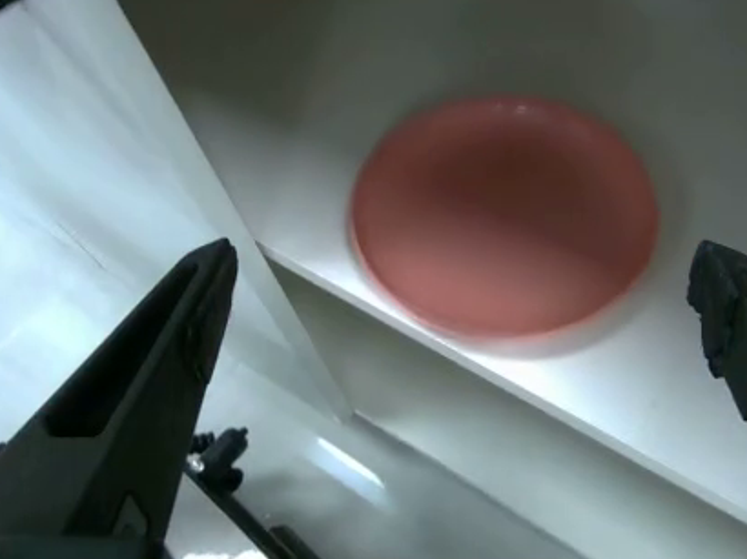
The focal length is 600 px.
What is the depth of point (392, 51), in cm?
42.0
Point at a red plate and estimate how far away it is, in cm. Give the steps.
Position in the image: (505, 213)
Opposite edges: (348, 233), (656, 202)
Apparent size = √((656 - 348)² + (233 - 202)²) = 310 px
Actual size ≈ 16.8 cm
Distance from the camera = focal length · actual size / apparent size = 600 · 16.8 / 310 = 32.5 cm
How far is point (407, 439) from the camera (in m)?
0.569
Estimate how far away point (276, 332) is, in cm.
44.9
